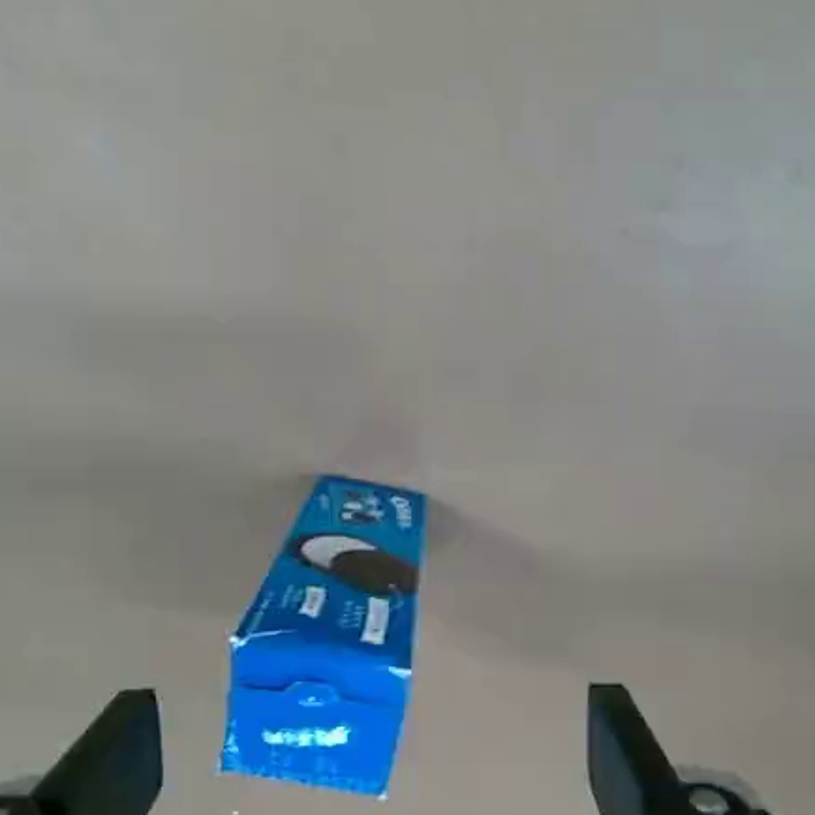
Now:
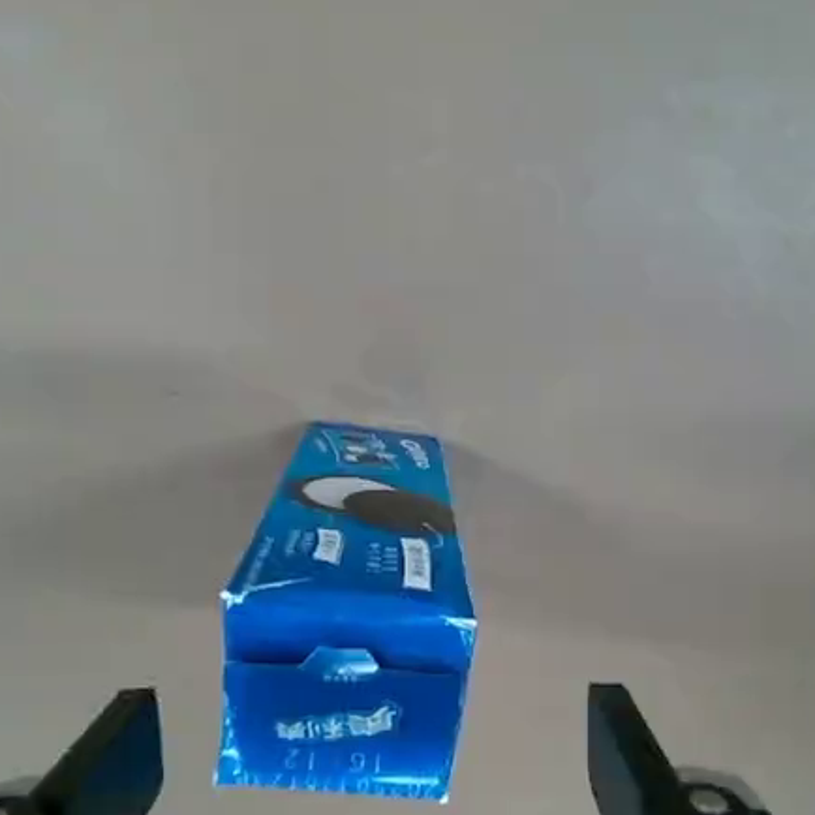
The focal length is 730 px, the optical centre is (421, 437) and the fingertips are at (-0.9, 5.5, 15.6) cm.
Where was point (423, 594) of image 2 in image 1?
[376, 647]
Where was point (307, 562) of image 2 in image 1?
[294, 615]
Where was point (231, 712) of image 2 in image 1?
[233, 720]
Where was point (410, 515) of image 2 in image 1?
[381, 577]
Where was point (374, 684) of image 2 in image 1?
[335, 709]
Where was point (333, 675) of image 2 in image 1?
[306, 700]
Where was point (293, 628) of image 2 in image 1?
[280, 666]
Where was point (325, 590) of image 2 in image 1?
[305, 639]
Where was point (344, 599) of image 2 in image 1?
[318, 647]
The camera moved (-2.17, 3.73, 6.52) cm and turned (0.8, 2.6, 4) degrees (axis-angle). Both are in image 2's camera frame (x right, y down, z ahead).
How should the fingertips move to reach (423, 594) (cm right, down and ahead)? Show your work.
Same point in image 1: (376, 647)
Lens distortion: small
Corrected for the turn = (376, 647) rotated by (-0.8, -2.6, -4) degrees = (358, 663)
Shift in y = 663 − 594 = 69 px
Pixels from centre = 663 − 437 = 226 px
Depth = (focal length × move down − pixels from centre × move ahead) / shift = (730 × 3.73 − 226 × 6.52) / 69 = (2722.9 − 1473.52) / 69 = 1249.38 / 69 = 18.1 cm
Right of the camera = (x − centre x) × depth / focal length = (423 − 421) × 18.1 / 730 = 0.0 cm
Down from the camera = (y − centre y) × depth / focal length = (594 − 437) × 18.1 / 730 = 3.9 cm
From the fingertips = (right, down, depth) − fingertips = (0.0, 3.9, 18.1) − (-0.9, 5.5, 15.6) = (0.9, -1.6, 2.5) cm
Is that point where the fingertips would close? no
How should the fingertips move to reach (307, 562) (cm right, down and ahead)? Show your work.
Same point in image 1: (294, 615)
Lens distortion: small
Corrected for the turn = (294, 615) rotated by (-0.8, -2.6, -4) degrees = (272, 637)
Shift in y = 637 − 562 = 75 px
Pixels from centre = 637 − 437 = 200 px
Depth = (focal length × move down − pixels from centre × move ahead) / shift = (730 × 3.73 − 200 × 6.52) / 75 = (2722.9 − 1304) / 75 = 1418.9 / 75 = 18.9 cm
Right of the camera = (x − centre x) × depth / focal length = (307 − 421) × 18.9 / 730 = -3.0 cm
Down from the camera = (y − centre y) × depth / focal length = (562 − 437) × 18.9 / 730 = 3.2 cm
From the fingertips = (right, down, depth) − fingertips = (-3.0, 3.2, 18.9) − (-0.9, 5.5, 15.6) = (-2.1, -2.3, 3.3) cm
Is that point where the fingertips would close? no
